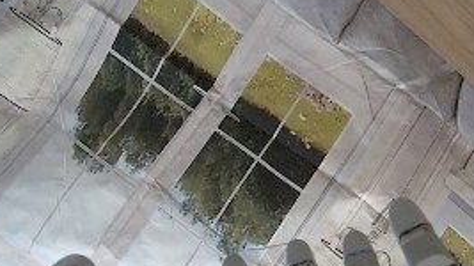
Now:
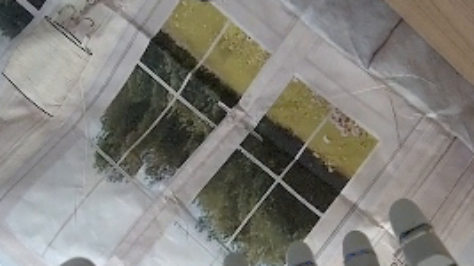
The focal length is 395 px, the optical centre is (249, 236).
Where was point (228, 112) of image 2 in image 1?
[204, 95]
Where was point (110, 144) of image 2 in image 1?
[88, 135]
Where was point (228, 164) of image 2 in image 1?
[207, 147]
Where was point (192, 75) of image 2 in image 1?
[165, 60]
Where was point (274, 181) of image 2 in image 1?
[253, 161]
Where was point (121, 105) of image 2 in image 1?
[96, 95]
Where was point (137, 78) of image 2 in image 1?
[110, 67]
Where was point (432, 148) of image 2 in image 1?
[403, 118]
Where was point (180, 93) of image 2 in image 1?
[154, 78]
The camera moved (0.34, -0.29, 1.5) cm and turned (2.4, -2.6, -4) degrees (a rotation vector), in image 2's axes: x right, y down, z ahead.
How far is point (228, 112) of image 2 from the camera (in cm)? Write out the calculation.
Match in image 1: (204, 95)
Lens distortion: small, but non-square pixels can throw off triangulation
Estimated depth: about 56.1 cm
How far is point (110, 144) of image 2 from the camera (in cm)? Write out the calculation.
Match in image 1: (88, 135)
Lens distortion: small, but non-square pixels can throw off triangulation
Estimated depth: about 56.9 cm
